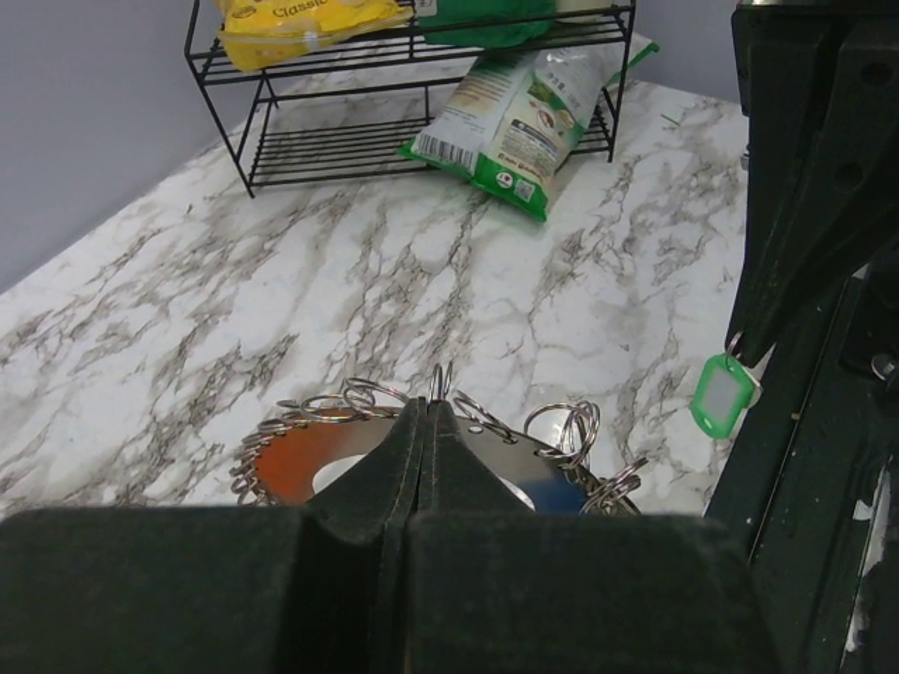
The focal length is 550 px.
[request] If the arm on the image's right takes whichever of the two is further right, which does it take, the green key at (x=728, y=389) or the green packet at (x=513, y=120)?
[reply] the green key
[request] Were the green packet at (x=513, y=120) swapped with the green key at (x=728, y=389), would the green packet at (x=513, y=120) move toward the left side of the frame?
[reply] no
[request] In OpenGL-style texture coordinates with v = 0 at the bottom of the image, which has the greater v, the green key at (x=728, y=389) or the green packet at (x=513, y=120)?
[reply] the green packet
[request] If objects in the photo were listed from top to bottom, which of the green packet at (x=513, y=120) or the green key at (x=728, y=389) would come earlier?
[reply] the green packet
